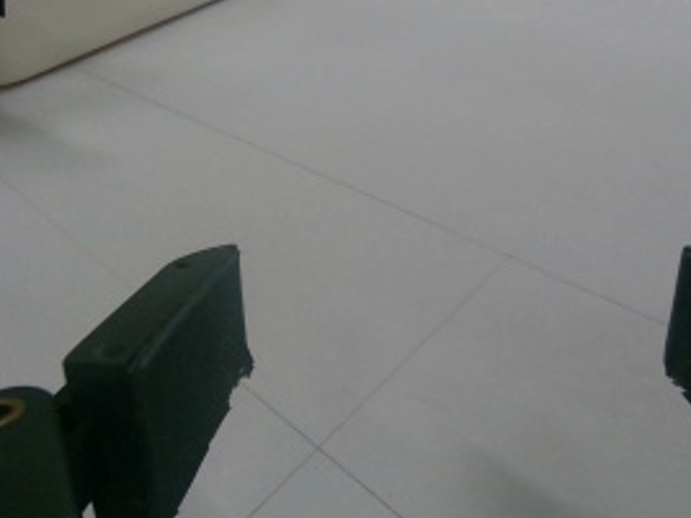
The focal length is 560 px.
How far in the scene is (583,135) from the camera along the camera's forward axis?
0.799 ft

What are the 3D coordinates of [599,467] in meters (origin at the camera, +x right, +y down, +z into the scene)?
(0.064, 0.052, 0.135)

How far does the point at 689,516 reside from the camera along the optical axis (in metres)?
0.12

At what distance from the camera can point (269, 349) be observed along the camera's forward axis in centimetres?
18.6

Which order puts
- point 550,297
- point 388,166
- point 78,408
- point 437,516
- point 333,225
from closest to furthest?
point 78,408 → point 437,516 → point 550,297 → point 333,225 → point 388,166

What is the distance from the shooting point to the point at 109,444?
0.07 metres

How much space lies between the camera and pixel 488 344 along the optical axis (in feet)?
0.56

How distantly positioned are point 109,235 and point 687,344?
22.6cm

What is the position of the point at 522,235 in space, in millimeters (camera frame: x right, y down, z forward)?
(66, -9, 202)

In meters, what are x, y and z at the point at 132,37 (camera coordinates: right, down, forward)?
(-0.161, -0.170, 0.443)

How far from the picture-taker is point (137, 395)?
0.07m

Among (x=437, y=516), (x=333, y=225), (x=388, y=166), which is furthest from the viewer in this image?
(x=388, y=166)

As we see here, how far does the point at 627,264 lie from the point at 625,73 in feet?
0.48

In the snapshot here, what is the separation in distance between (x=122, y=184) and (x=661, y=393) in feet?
0.81

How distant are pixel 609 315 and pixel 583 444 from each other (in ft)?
0.15

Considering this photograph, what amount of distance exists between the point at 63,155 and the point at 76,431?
0.921 ft

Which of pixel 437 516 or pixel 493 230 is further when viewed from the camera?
pixel 493 230

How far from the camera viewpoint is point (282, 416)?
16.5cm

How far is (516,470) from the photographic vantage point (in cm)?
13.9

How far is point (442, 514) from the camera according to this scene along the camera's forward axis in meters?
0.14

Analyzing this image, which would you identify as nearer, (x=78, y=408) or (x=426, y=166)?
(x=78, y=408)

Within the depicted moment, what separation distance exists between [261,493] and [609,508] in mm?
87

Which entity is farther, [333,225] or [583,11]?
[583,11]
